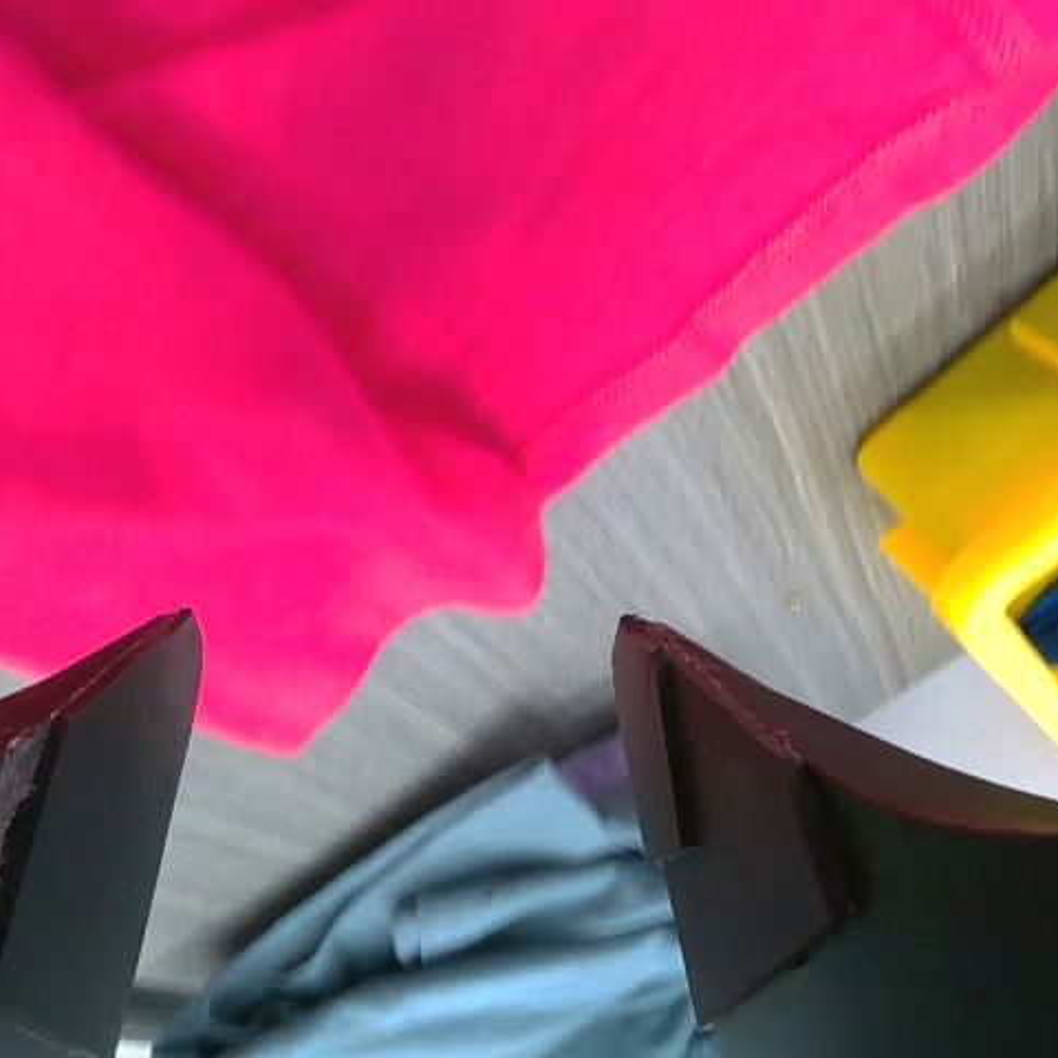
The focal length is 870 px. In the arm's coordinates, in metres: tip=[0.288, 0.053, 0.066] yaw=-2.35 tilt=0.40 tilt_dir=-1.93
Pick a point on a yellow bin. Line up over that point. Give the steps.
Yellow bin: at (1001, 463)
Going straight down, the gripper lands at: (339, 491)
Offset right in the picture ≈ 0.165 m
Offset up in the picture ≈ -0.016 m, after correcting for the viewing angle (in raw pixels, the point is above the landing spot)
Picture right, in the arm's axes = (cos(yaw), sin(yaw)) = (cos(-2.35), sin(-2.35)) = (-0.703, -0.711)
Picture up, in the arm's axes = (-sin(yaw), cos(yaw)) = (0.711, -0.703)
Move = offset right × picture right + offset up × picture up = 0.165 × (-0.703, -0.711) + (-0.016) × (0.711, -0.703) = (-0.127, -0.106) m
New position = tip + move = (0.288, 0.053) + (-0.127, -0.106) = (0.161, -0.053) m
Distance to move = √((-0.127)² + (-0.106)²) = 0.165 m
Already lined up (within 0.02 m)? 0.165 ≥ 0.02, so no
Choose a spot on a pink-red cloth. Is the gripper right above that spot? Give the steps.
Pink-red cloth: at (236, 309)
Going straight down, the gripper lands at: (339, 491)
Offset right in the picture ≈ -0.015 m
Offset up in the picture ≈ 0.040 m
Picture right, in the arm's axes = (cos(yaw), sin(yaw)) = (cos(-2.35), sin(-2.35)) = (-0.703, -0.711)
Picture up, in the arm's axes = (-sin(yaw), cos(yaw)) = (0.711, -0.703)
Move = offset right × picture right + offset up × picture up = -0.015 × (-0.703, -0.711) + 0.040 × (0.711, -0.703) = (0.039, -0.017) m
New position = tip + move = (0.288, 0.053) + (0.039, -0.017) = (0.327, 0.036) m
Distance to move = √(0.039² + (-0.017)²) = 0.043 m
Lined up (within 0.02 m)? 0.043 ≥ 0.02, so no
